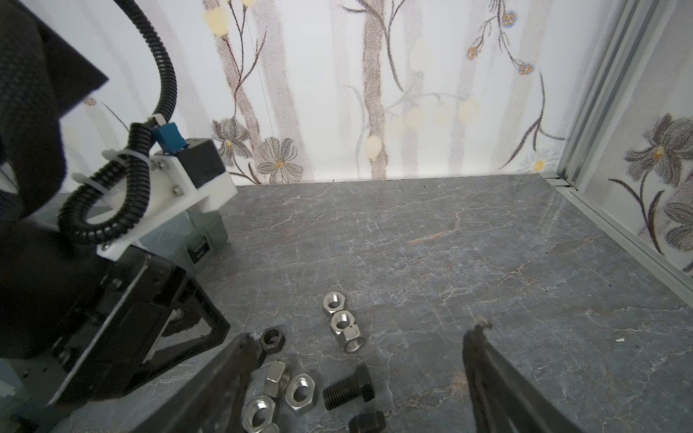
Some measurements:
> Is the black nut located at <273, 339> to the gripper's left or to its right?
For alignment with the black nut located at <273, 339>, the direction of travel is left.
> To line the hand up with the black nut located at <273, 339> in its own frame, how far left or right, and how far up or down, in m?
Aligning the claw with the black nut located at <273, 339> in the gripper's frame takes 0.08 m left and 0.14 m down.
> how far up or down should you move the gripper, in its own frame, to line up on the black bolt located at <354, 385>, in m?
For the arm to point straight at the black bolt located at <354, 385>, its up/down shift in the end effector's frame is 0.12 m down.
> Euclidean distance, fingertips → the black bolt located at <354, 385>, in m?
The black bolt located at <354, 385> sits 0.14 m from the gripper's fingertips.
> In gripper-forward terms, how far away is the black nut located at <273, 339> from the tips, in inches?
The black nut located at <273, 339> lies ahead of the gripper tips, along the gripper axis, by 4 in.
